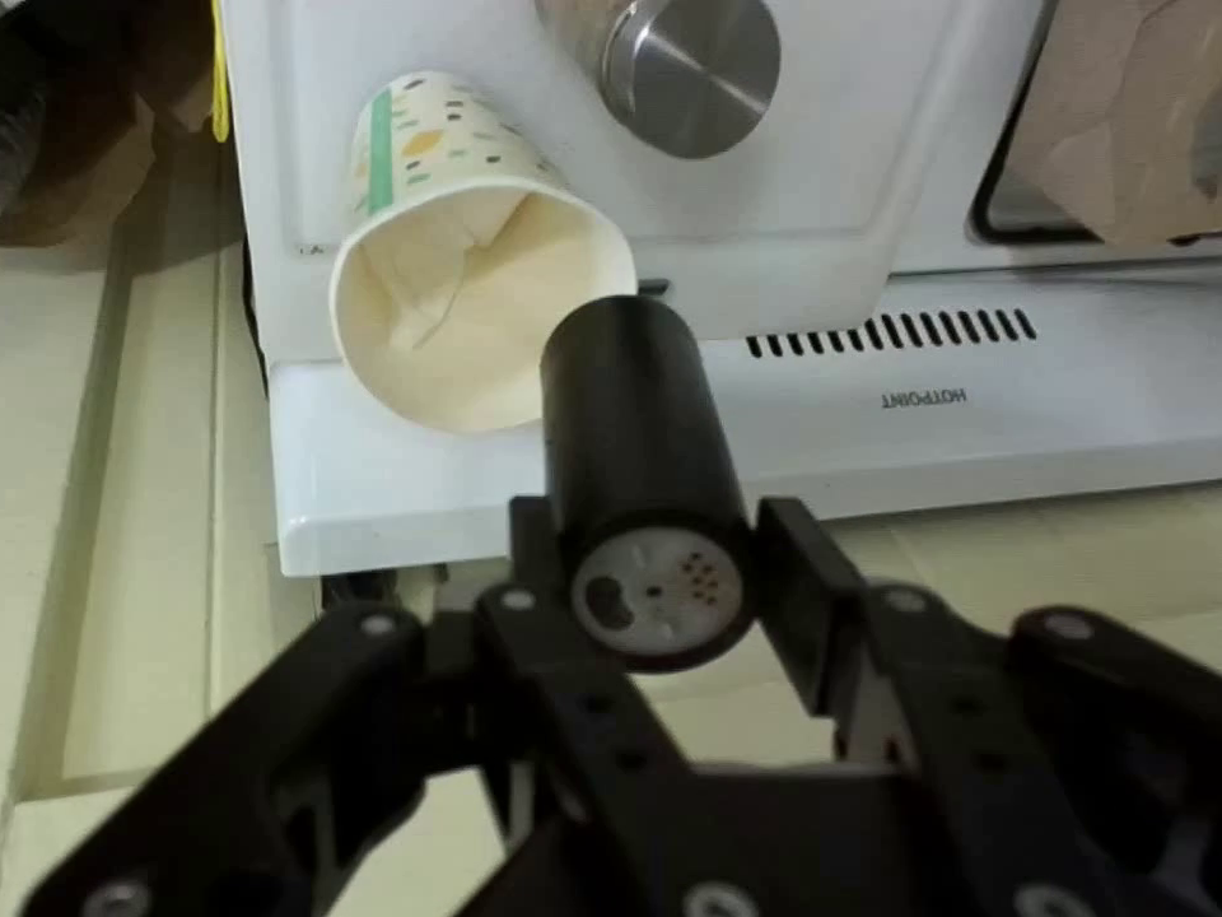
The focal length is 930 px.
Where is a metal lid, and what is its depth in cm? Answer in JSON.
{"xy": [691, 52], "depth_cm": 24.2}
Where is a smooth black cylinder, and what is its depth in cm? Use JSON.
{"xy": [640, 466], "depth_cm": 16.1}
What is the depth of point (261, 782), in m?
0.09
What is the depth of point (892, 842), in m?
0.09
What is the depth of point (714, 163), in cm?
37.5
